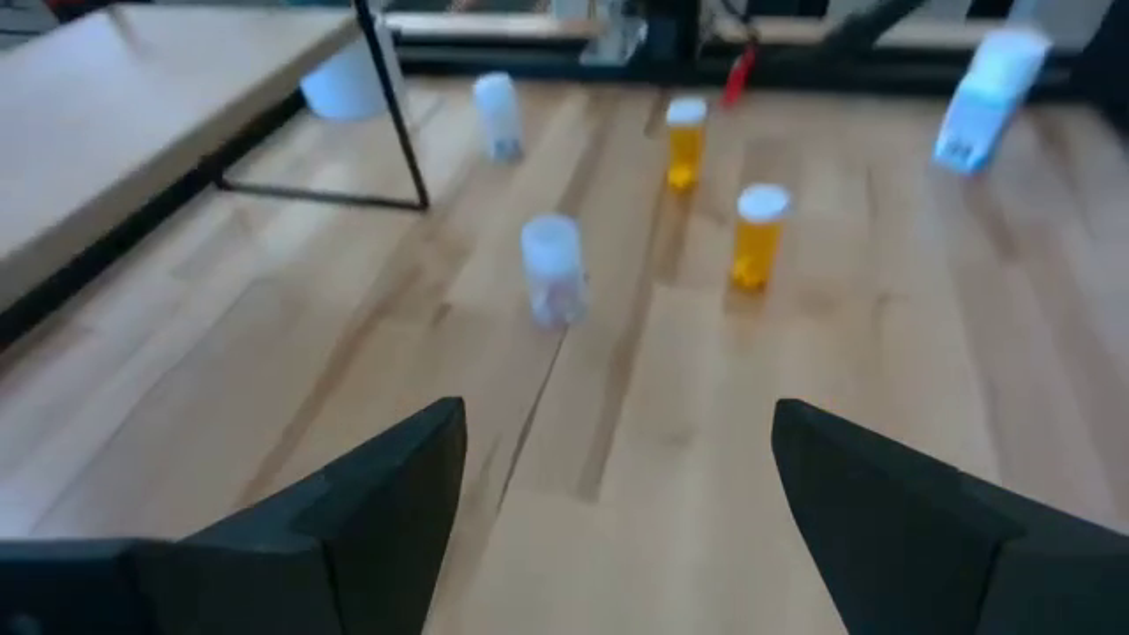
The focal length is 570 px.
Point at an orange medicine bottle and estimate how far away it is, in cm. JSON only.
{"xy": [766, 200], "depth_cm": 31.7}
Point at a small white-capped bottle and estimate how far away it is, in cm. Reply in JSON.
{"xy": [554, 281], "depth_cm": 32.1}
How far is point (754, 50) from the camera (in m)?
0.531
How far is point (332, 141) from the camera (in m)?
0.529
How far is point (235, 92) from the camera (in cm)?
27.5
